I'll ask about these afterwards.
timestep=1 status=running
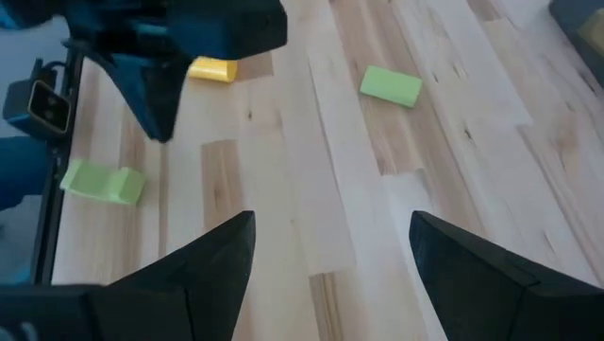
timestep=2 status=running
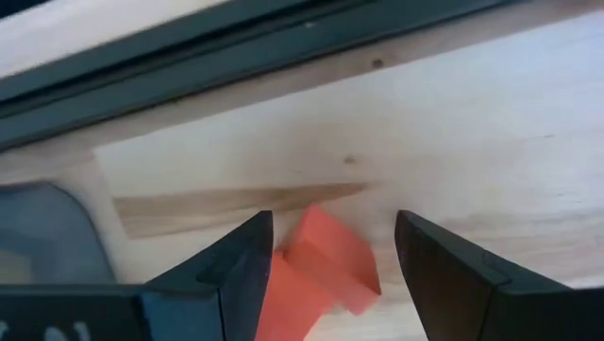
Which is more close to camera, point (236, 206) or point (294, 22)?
point (294, 22)
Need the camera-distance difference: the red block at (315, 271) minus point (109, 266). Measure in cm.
-2.7 cm
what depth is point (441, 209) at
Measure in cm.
10.6 cm
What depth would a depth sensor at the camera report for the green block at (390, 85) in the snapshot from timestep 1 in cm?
33.0 cm
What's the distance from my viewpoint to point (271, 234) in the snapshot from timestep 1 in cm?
28.6 cm
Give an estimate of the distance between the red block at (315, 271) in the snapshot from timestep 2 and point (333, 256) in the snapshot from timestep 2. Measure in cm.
0.8 cm
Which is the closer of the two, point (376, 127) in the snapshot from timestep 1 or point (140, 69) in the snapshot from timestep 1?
point (140, 69) in the snapshot from timestep 1
